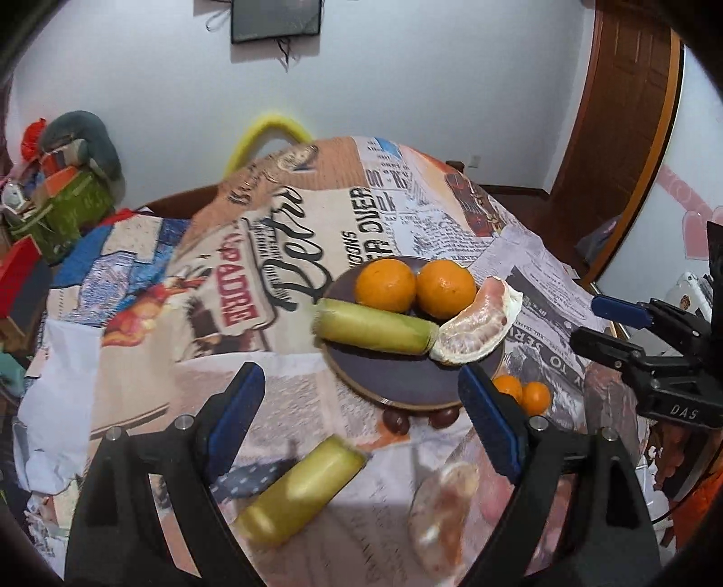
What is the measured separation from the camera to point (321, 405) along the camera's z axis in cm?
22.1

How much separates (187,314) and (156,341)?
0.054 meters

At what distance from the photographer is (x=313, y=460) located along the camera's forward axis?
168 mm

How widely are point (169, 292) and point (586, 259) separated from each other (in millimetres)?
2001

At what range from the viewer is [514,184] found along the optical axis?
1865 millimetres

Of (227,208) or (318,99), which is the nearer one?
(227,208)

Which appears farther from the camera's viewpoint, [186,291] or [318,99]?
[318,99]

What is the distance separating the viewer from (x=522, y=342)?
277 mm

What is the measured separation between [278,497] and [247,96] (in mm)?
1451

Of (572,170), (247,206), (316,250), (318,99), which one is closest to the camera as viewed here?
(316,250)

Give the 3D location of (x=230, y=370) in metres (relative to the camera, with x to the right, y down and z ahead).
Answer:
(-0.119, 0.072, 0.223)

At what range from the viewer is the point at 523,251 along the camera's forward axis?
15.94 inches

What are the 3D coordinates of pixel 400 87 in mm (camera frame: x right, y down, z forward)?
(199, -1071, 1161)

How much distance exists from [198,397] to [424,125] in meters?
1.641

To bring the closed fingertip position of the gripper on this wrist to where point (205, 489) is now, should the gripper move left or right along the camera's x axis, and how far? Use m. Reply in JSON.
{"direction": "left", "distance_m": 0.037}

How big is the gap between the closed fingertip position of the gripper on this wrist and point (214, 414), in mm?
75

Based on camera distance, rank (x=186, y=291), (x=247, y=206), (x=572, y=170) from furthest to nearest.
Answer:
1. (x=572, y=170)
2. (x=247, y=206)
3. (x=186, y=291)

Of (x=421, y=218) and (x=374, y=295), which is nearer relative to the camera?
(x=374, y=295)

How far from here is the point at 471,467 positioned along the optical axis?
177 millimetres

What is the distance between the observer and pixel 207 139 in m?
1.077

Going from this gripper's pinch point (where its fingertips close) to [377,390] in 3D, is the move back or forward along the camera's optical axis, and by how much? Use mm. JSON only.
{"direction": "forward", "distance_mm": 93}

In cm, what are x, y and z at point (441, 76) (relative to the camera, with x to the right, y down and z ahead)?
(43.0, -117.7, 113.9)

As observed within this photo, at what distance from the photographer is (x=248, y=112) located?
3.477 ft

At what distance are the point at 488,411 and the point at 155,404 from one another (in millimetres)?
301

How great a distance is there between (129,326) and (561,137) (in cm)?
261.7

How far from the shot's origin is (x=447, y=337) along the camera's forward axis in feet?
0.838

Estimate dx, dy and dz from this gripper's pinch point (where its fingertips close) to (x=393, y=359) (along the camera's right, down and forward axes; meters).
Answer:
(0.030, 0.030, 0.131)
